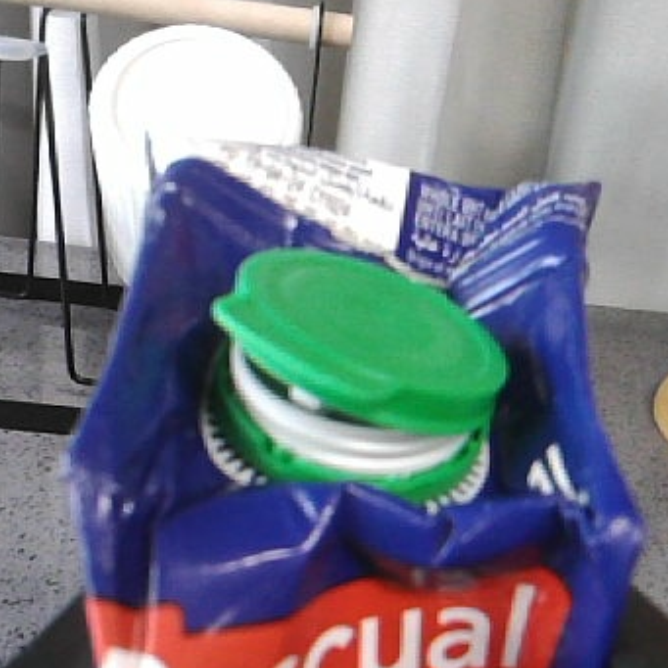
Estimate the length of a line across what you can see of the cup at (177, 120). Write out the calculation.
Actual size ≈ 7.8 cm
Edge pixels: (101, 183), (264, 49)
Size in pixels = √((264 - 101)² + (183 - 49)²) = 211 px
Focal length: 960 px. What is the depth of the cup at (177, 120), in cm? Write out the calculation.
Depth = focal length · actual size / size in pixels = 960 · 7.8 / 211 = 35.5 cm
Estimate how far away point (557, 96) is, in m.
0.592
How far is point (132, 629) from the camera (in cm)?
7.2
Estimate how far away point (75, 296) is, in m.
0.511
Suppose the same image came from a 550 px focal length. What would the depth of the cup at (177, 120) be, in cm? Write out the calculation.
Depth = focal length · actual size / size in pixels = 550 · 7.8 / 211 = 20.3 cm
